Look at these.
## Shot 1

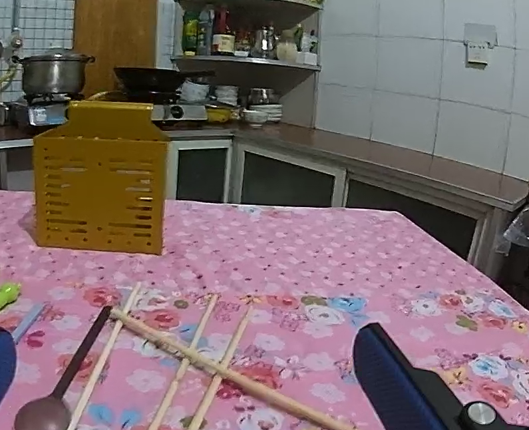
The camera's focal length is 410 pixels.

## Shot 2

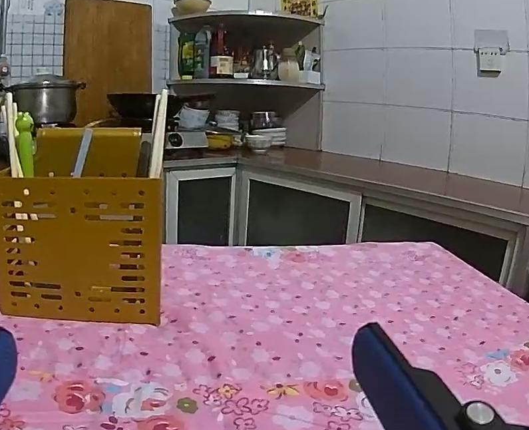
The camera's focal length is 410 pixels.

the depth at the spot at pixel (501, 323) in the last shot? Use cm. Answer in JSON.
{"estimate_cm": 37.8}

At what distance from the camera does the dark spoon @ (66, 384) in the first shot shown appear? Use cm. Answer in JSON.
{"estimate_cm": 23.3}

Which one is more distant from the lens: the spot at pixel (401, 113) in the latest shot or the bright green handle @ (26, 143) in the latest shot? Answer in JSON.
{"estimate": "spot at pixel (401, 113) in the latest shot"}

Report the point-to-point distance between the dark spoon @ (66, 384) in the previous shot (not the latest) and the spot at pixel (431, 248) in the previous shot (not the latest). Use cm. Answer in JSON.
{"estimate_cm": 53.2}

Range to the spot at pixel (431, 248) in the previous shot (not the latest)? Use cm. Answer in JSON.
{"estimate_cm": 59.3}

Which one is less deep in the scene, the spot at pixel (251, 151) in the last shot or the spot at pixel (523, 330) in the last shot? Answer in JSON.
{"estimate": "spot at pixel (523, 330) in the last shot"}

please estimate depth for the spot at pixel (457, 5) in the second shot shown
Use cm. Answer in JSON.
{"estimate_cm": 136.3}

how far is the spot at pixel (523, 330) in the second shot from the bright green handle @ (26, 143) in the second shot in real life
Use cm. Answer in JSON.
{"estimate_cm": 54.2}

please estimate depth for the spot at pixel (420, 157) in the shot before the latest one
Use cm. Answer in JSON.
{"estimate_cm": 149.8}

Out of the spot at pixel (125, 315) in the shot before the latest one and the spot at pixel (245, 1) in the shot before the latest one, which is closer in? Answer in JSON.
{"estimate": "spot at pixel (125, 315) in the shot before the latest one"}

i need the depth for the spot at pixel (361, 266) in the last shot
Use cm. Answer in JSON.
{"estimate_cm": 52.5}

